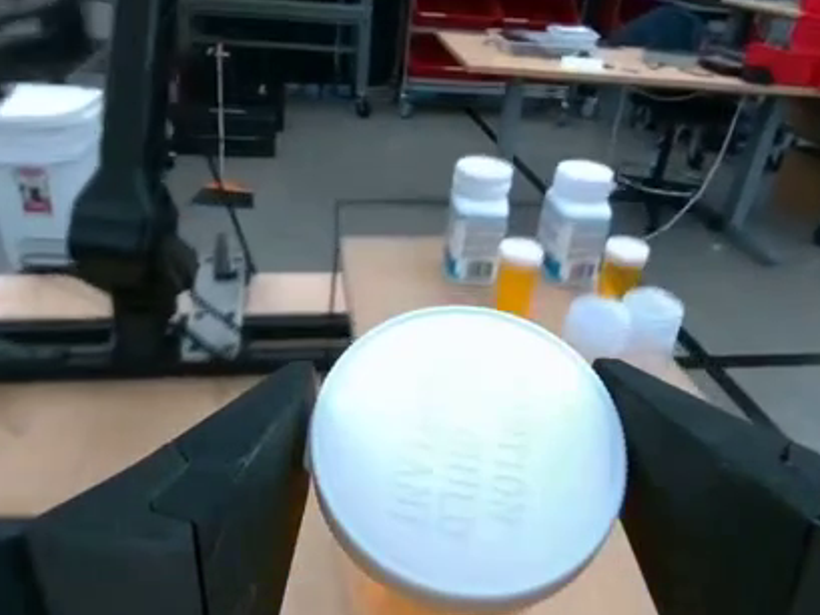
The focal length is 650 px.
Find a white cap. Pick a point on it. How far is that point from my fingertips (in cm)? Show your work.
Where the fingertips would meet: pixel (450, 385), depth ≈ 10.9 cm
White cap: pixel (470, 435), depth ≈ 9.2 cm
Ahead = object depth - fingertip depth = 9.2 - 10.9 = -1.7 cm
Right of the fingertips ≈ 0.1 cm
Down from the fingertips ≈ 0.4 cm
Total distance = √(ahead² + right² + down²) = √((-1.7)² + 0.1² + 0.4²) = 1.7 cm
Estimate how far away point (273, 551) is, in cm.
8.2
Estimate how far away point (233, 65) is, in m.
3.96
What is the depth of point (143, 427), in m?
0.52
